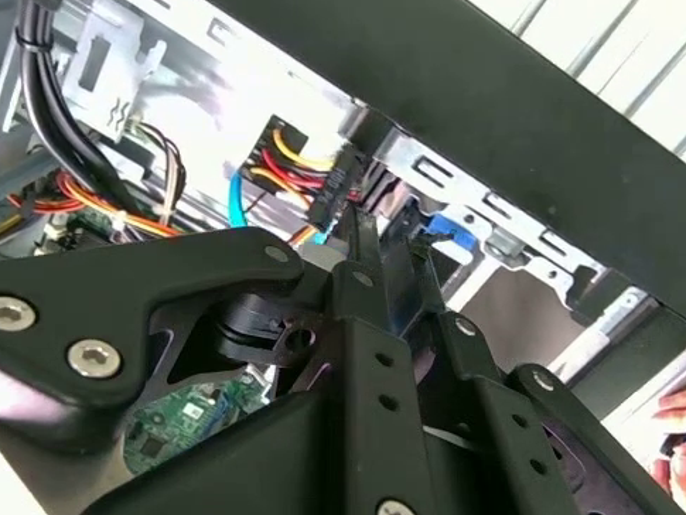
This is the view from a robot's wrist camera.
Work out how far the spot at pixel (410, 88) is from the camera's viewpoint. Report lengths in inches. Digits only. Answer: 6.1
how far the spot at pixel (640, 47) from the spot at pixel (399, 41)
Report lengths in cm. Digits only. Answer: 22.6
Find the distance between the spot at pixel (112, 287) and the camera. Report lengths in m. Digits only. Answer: 0.082
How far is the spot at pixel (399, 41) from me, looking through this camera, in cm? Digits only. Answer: 15.1
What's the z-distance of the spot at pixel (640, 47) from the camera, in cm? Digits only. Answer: 31.2
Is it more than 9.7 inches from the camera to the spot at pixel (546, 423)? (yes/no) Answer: no
